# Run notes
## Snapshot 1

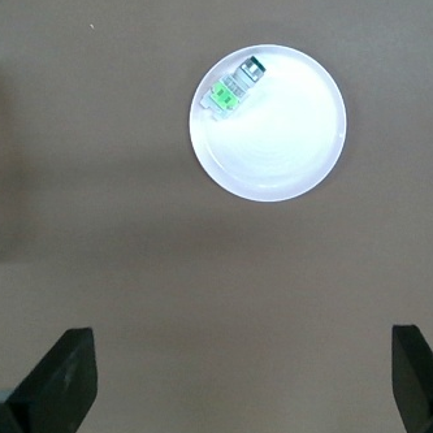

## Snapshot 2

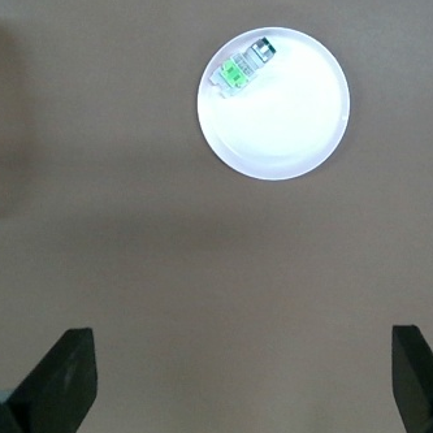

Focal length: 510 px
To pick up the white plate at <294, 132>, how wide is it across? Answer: roughly 0.187 meters
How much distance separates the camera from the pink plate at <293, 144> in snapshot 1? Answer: roughly 0.606 meters
